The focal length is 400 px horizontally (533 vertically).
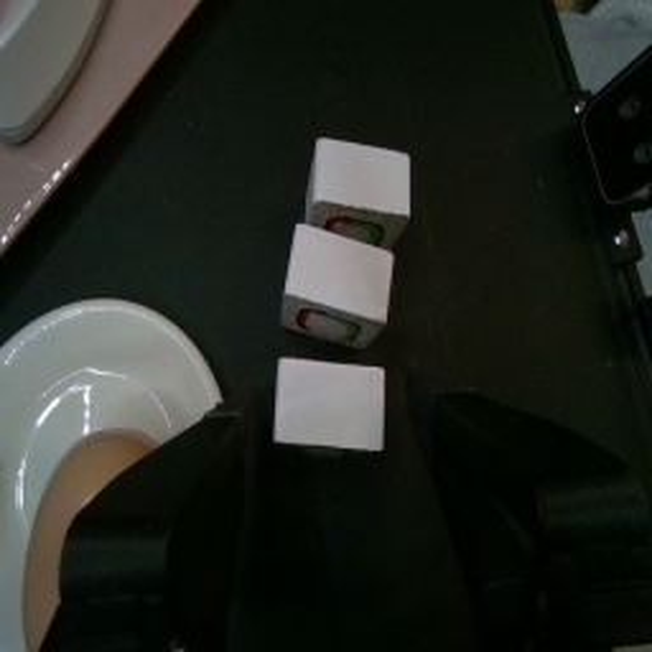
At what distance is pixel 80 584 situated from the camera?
0.068 meters

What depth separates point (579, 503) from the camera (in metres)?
0.072

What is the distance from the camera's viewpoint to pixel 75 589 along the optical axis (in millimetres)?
68

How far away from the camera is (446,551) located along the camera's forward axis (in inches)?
6.69

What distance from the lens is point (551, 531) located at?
71 millimetres

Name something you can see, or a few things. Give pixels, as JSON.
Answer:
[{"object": "white plate", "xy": [90, 421]}]

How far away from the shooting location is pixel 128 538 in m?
0.070

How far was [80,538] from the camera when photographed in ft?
0.229

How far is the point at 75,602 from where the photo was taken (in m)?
0.068
